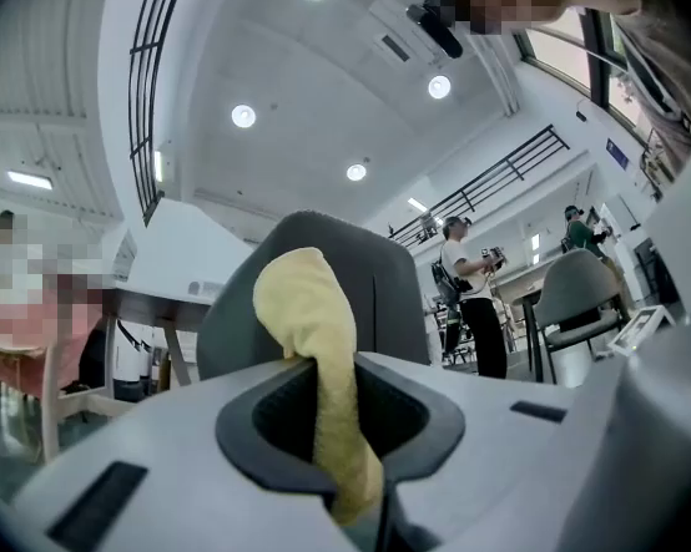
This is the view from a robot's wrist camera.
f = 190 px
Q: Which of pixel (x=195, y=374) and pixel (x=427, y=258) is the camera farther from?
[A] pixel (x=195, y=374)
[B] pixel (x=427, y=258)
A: [B]
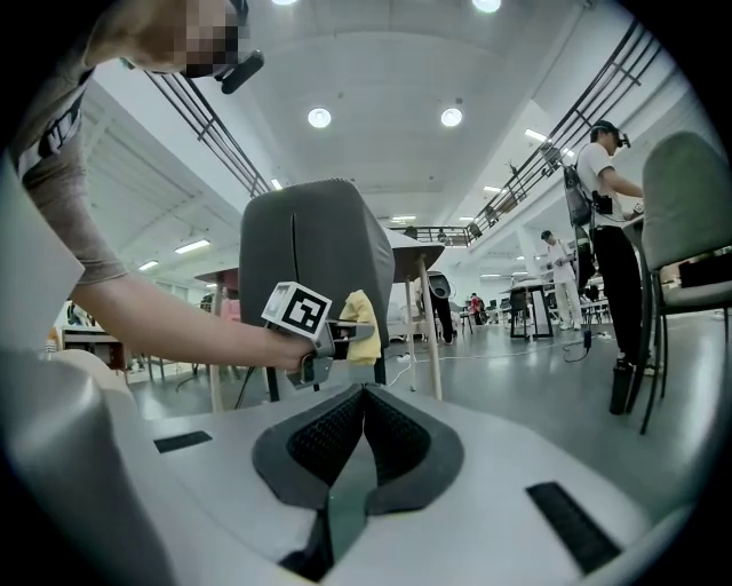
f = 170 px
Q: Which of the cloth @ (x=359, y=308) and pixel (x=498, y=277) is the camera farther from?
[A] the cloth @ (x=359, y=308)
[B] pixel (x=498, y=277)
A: [B]
